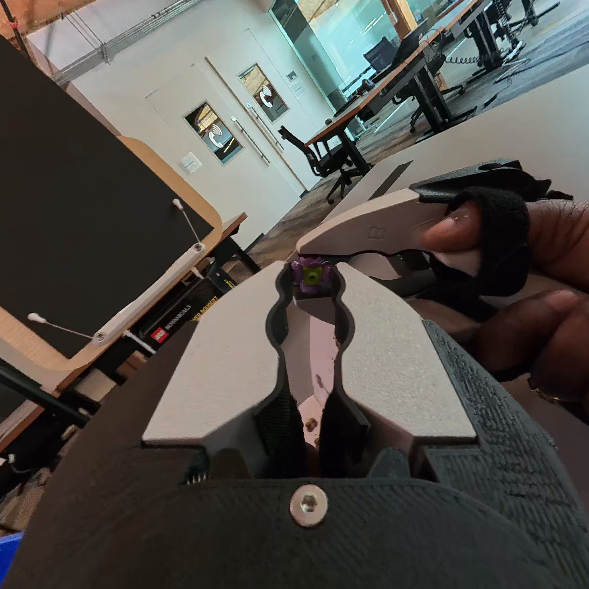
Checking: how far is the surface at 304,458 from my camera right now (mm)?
~233 millimetres.
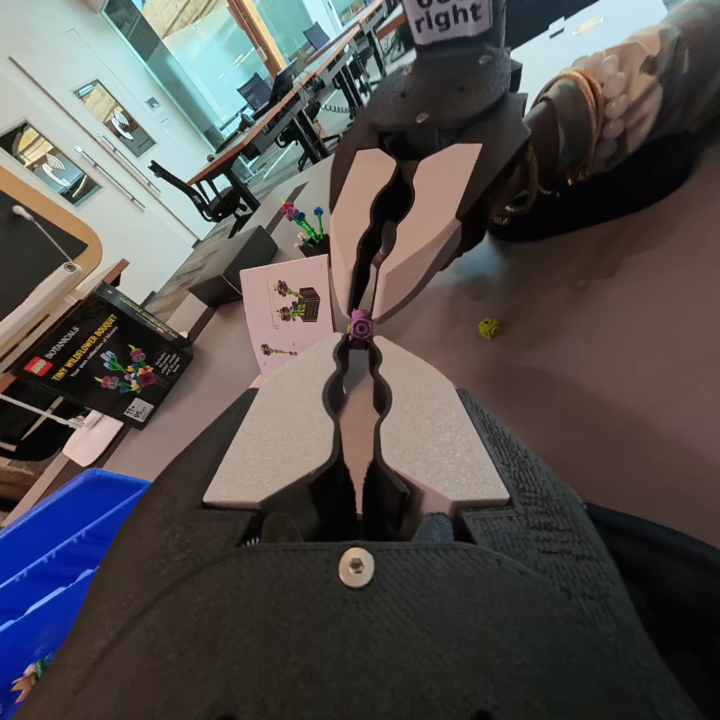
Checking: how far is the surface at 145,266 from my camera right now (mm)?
~4133 millimetres.
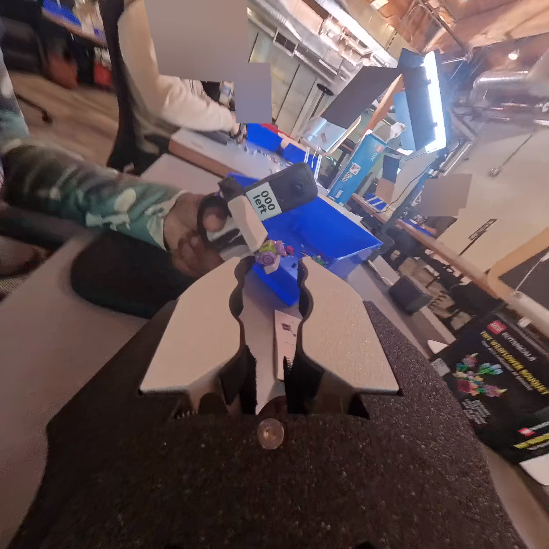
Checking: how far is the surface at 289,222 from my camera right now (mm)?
~571 millimetres.
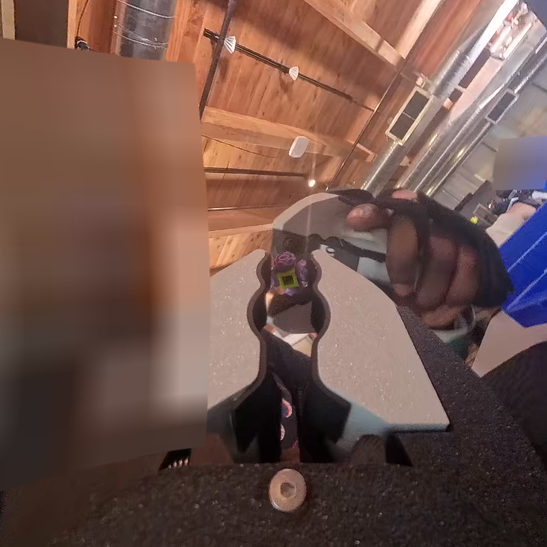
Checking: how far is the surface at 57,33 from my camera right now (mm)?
~1480 millimetres.
